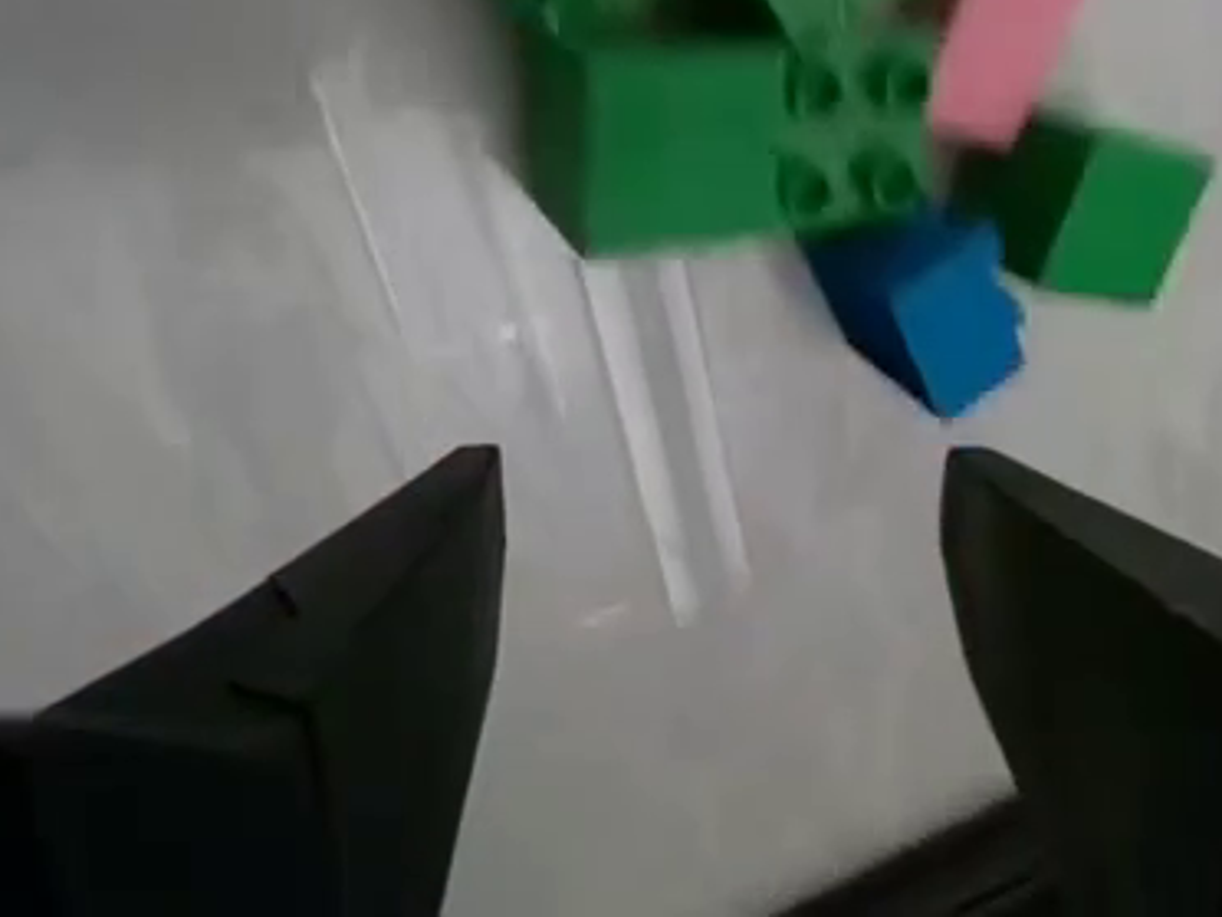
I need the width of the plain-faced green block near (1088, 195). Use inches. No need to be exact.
1 inch.
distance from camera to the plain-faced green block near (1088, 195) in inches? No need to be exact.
7 inches.
